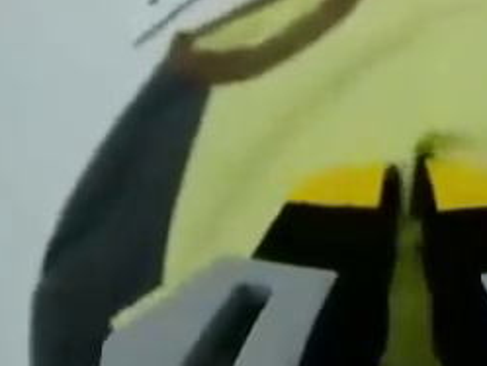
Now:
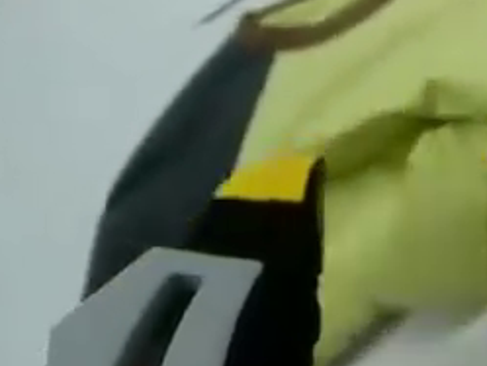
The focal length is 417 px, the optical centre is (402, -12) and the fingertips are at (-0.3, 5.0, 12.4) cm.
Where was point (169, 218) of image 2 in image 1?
[102, 280]
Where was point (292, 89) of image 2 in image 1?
[231, 133]
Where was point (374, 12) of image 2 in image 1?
[330, 28]
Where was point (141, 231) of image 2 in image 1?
[78, 296]
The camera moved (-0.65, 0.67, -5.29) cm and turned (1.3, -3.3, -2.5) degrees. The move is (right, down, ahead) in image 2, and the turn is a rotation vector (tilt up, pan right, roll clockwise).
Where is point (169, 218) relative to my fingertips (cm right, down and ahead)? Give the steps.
Same point in image 1: (102, 280)
Lens distortion: too large to triangulate
Depth by eye ≈ 15.9 cm
Right of the camera ≈ -11.6 cm
Down from the camera ≈ 11.4 cm
Offset = (right, down, depth) - fingertips = (-11.6, 11.4, 15.9) - (-0.3, 5.0, 12.4) = (-11.3, 6.4, 3.5) cm
Between the fingers? no
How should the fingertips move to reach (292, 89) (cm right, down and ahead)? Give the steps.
Same point in image 1: (231, 133)
Lens distortion: too large to triangulate
Depth by eye ≈ 21.0 cm
Right of the camera ≈ -5.8 cm
Down from the camera ≈ 5.3 cm
Offset = (right, down, depth) - fingertips = (-5.8, 5.3, 21.0) - (-0.3, 5.0, 12.4) = (-5.5, 0.3, 8.6) cm
Between the fingers? no
